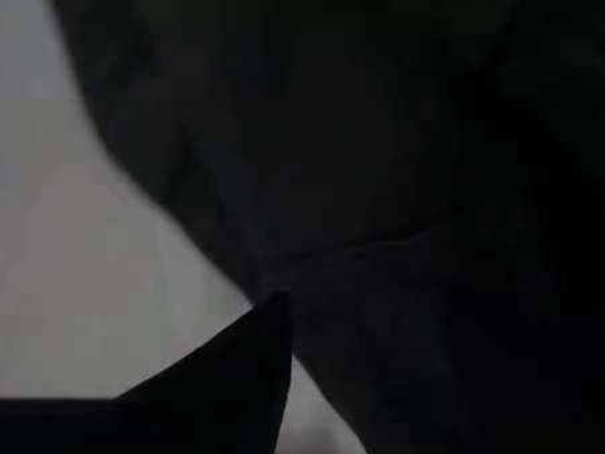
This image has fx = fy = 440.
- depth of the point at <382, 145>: 12.4 cm
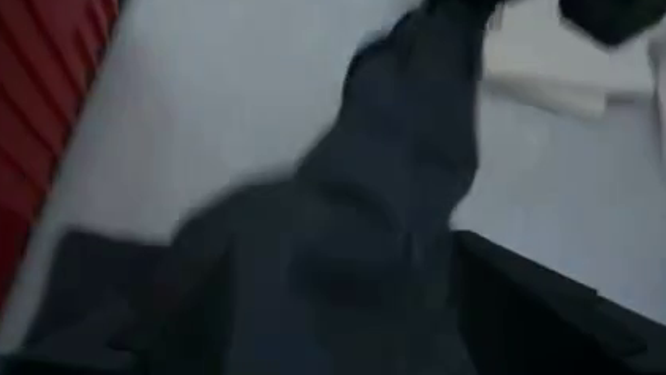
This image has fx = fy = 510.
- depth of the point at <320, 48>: 56.2 cm
